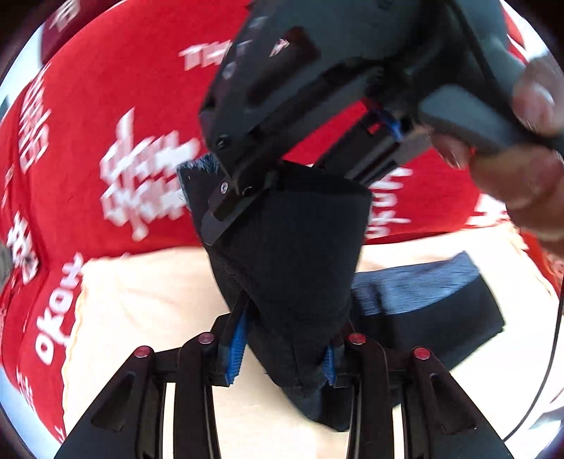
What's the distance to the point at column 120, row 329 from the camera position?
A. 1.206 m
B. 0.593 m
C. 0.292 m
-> C
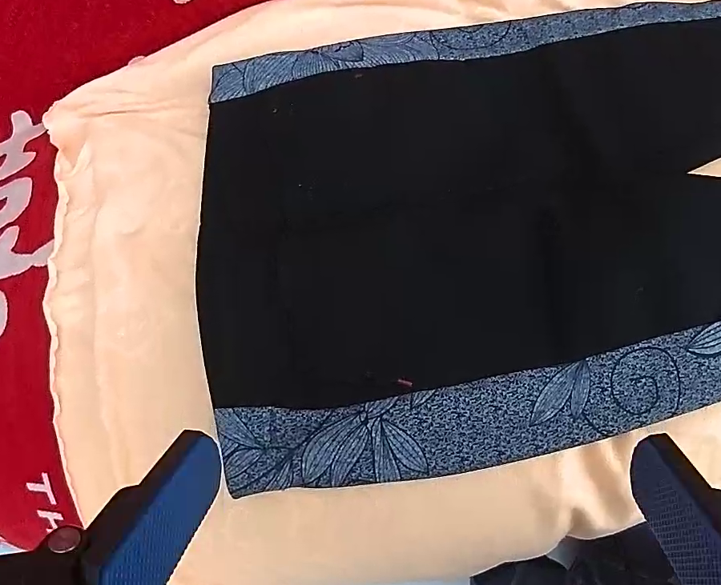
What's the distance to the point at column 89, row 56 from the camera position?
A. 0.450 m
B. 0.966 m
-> A
